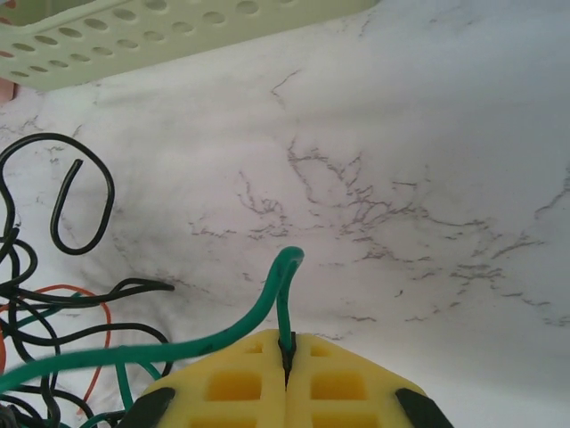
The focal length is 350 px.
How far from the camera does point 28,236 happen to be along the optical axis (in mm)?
200

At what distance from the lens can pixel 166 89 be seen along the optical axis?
0.558ft

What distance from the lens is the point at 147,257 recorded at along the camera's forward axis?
165 millimetres

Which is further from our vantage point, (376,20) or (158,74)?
(158,74)

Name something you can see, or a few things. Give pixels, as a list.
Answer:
- green cable (283, 283)

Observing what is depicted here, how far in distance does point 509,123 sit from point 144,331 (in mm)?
166

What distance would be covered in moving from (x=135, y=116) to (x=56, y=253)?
87 mm

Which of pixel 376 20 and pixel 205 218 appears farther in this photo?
pixel 205 218

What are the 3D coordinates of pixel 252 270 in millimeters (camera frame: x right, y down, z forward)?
(-13, 22, 144)

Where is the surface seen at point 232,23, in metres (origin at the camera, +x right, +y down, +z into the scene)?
(-0.021, -0.076, 0.137)

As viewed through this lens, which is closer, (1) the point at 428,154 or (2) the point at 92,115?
(1) the point at 428,154

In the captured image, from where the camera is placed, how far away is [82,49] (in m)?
0.15

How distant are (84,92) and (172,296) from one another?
12.6 centimetres

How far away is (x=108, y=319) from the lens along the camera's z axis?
17.0 centimetres

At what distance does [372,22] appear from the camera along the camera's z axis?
134 mm

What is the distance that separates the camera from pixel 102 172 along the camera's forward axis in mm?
178

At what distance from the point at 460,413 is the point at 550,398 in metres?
0.03

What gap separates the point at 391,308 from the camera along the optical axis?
122 millimetres
